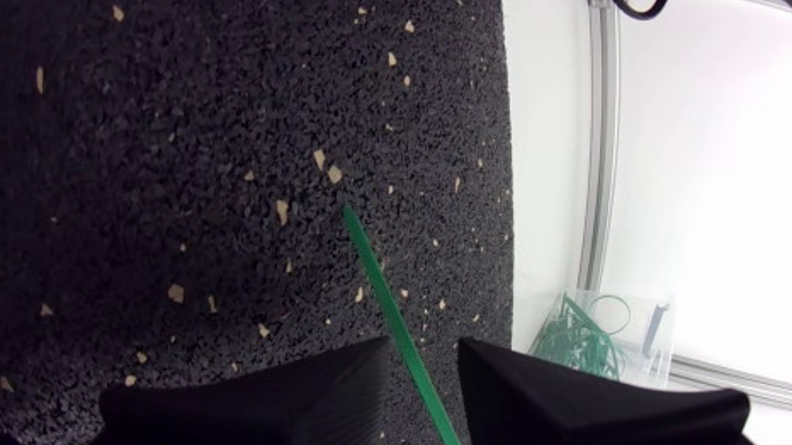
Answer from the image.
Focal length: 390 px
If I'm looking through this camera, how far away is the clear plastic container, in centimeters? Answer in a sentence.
The camera sees the clear plastic container at a depth of 44.1 cm.

